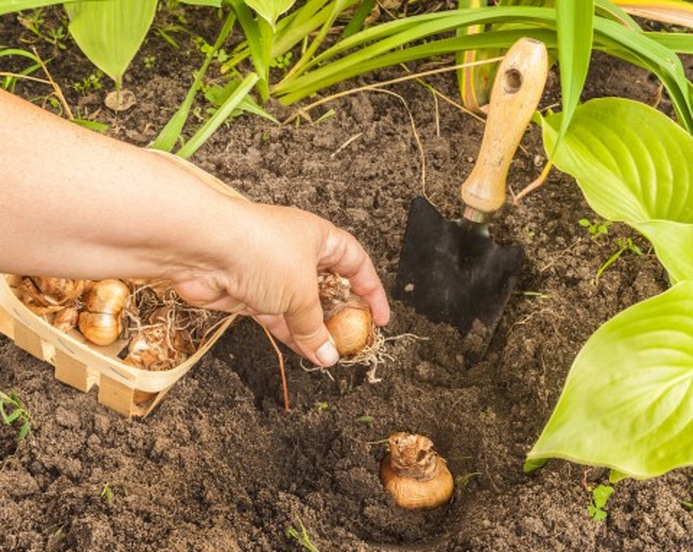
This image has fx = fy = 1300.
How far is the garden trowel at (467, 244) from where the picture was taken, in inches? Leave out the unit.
35.5
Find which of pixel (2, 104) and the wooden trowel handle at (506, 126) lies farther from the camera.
wooden trowel handle at (506, 126)
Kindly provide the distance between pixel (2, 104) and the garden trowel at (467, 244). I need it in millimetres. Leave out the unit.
363
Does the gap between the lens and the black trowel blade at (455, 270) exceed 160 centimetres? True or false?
False.
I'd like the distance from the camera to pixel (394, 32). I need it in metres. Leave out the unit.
0.924
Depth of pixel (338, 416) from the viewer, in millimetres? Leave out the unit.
890
